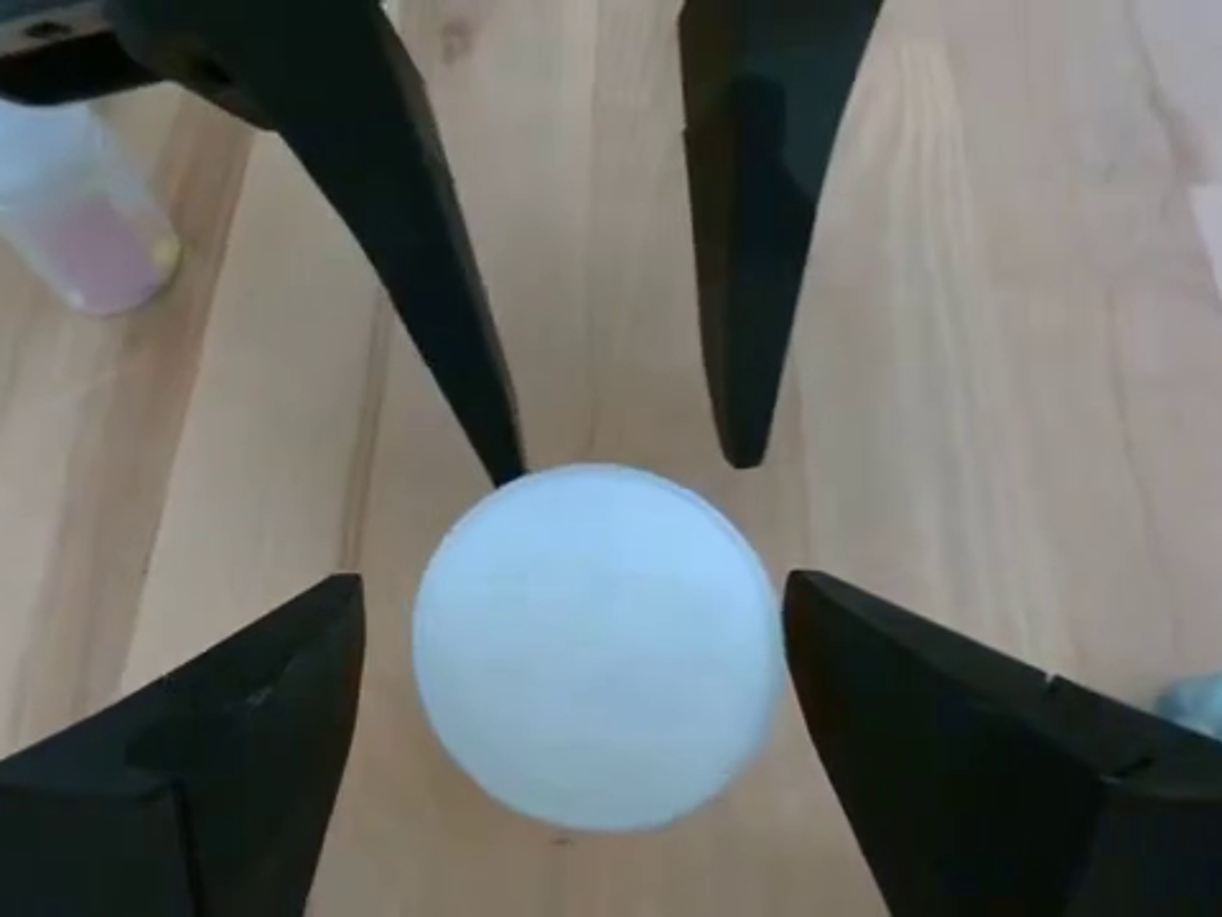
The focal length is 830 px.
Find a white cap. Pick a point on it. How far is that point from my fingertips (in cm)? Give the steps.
Where the fingertips would meet: at (572, 604), depth ≈ 10.9 cm
White cap: at (599, 625), depth ≈ 9.7 cm
Ahead = object depth − fingertip depth = 9.7 − 10.9 = -1.2 cm
Right of the fingertips ≈ 0.2 cm
Down from the fingertips ≈ 0.1 cm
Total distance = √(ahead² + right² + down²) = √((-1.2)² + 0.2² + 0.1²) = 1.2 cm
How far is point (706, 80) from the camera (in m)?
0.107
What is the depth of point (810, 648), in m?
0.099
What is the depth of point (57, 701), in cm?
16.8
